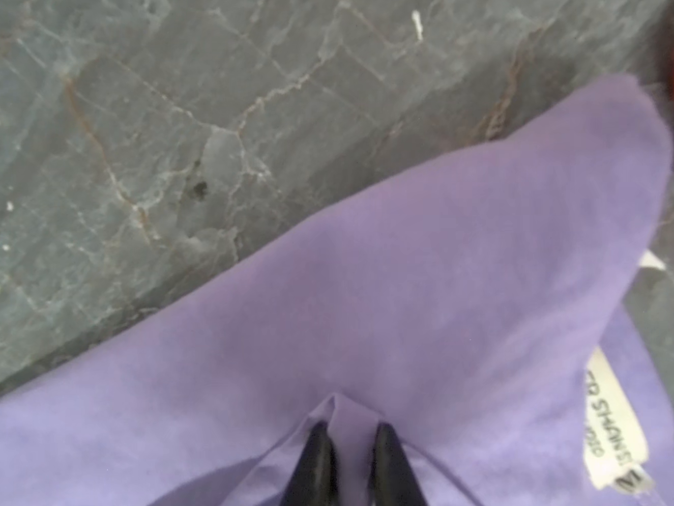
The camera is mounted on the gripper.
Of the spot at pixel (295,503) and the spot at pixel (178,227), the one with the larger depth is the spot at pixel (178,227).
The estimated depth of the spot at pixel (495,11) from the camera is 80 millimetres.
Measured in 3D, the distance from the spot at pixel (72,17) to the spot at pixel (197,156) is 42 millimetres.
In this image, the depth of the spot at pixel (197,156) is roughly 90 millimetres.
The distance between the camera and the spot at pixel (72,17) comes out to 85 millimetres.
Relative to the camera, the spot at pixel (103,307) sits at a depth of 97 millimetres.
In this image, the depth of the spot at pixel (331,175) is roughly 89 millimetres.
